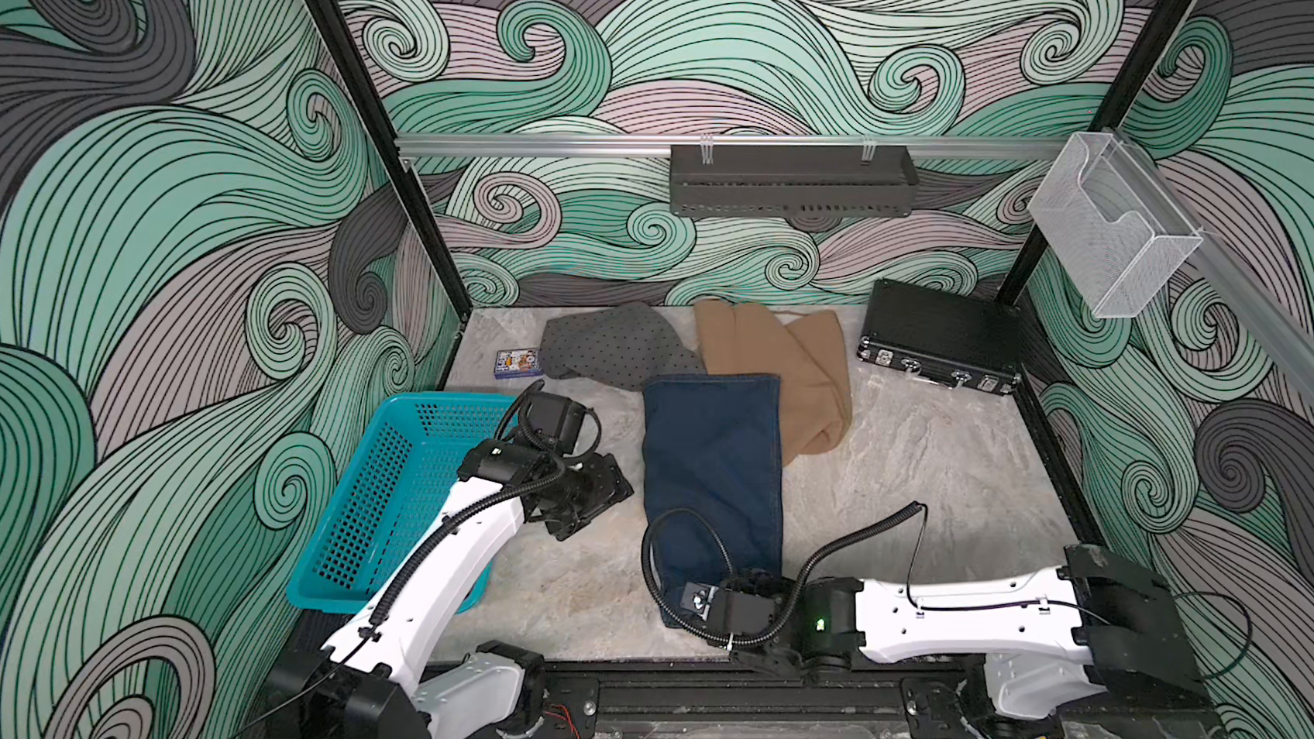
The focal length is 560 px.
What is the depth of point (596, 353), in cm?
108.7
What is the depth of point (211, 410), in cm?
64.6
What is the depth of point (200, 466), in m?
0.630
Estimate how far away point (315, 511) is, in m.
0.815
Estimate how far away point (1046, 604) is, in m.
0.436
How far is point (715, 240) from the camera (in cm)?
115.3
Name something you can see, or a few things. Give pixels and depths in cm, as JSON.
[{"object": "small playing card box", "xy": [507, 363], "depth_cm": 111.5}]
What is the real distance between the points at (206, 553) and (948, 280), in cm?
131.5
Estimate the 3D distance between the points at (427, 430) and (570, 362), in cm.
27.5
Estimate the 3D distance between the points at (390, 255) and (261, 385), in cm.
35.9
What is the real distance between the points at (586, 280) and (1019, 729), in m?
1.037
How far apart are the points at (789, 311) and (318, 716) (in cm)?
100.7
